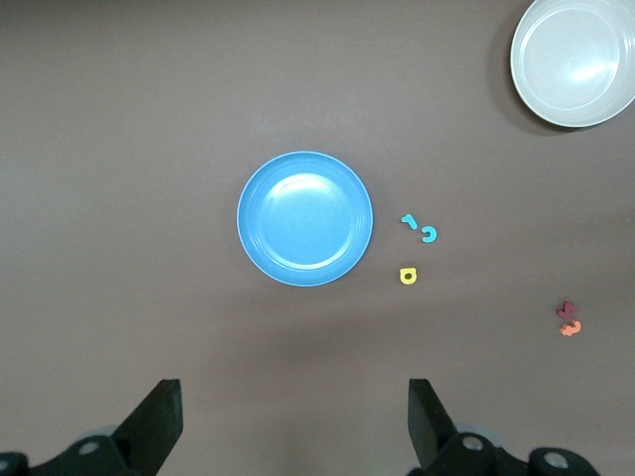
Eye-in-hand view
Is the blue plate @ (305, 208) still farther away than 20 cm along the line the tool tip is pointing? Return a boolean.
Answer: True
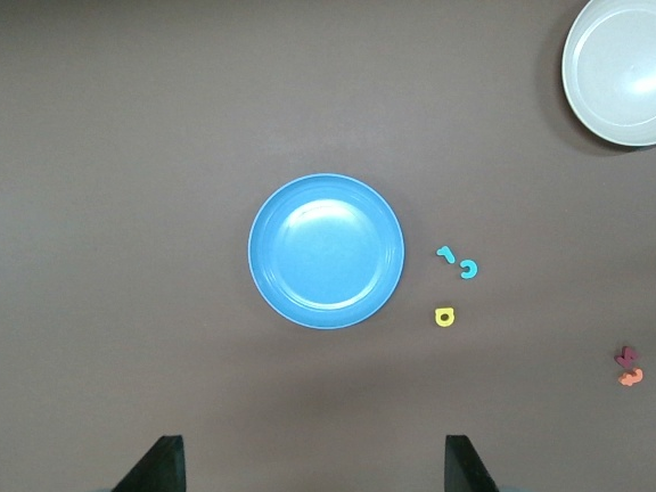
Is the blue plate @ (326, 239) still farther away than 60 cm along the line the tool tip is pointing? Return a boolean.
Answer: False
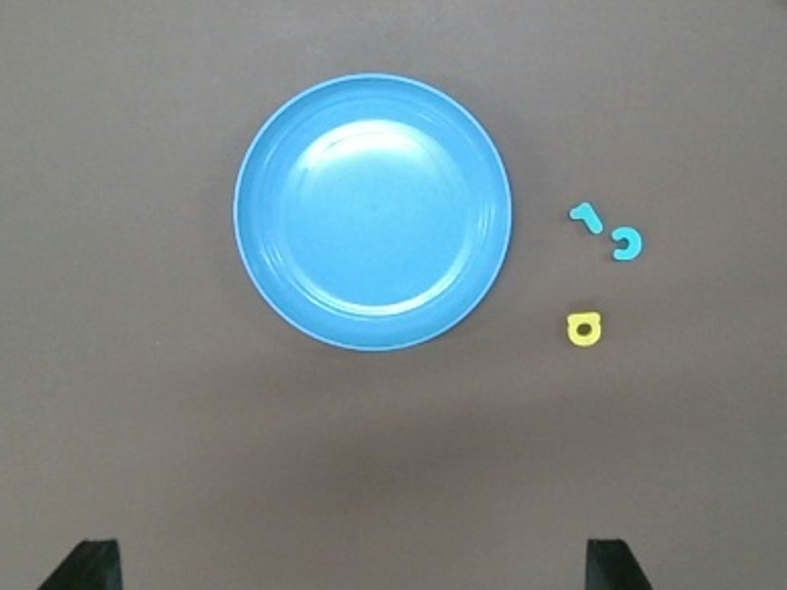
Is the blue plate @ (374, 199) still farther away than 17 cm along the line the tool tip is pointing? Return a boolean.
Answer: True
